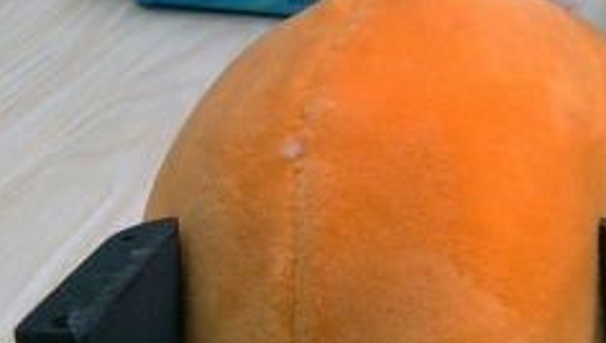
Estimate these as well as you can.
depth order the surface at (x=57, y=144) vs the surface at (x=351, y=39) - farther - The surface at (x=57, y=144).
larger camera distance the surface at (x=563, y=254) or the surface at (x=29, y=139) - The surface at (x=29, y=139).
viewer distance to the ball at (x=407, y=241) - 78 millimetres.
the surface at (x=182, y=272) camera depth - 91 millimetres.
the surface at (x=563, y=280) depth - 78 millimetres.
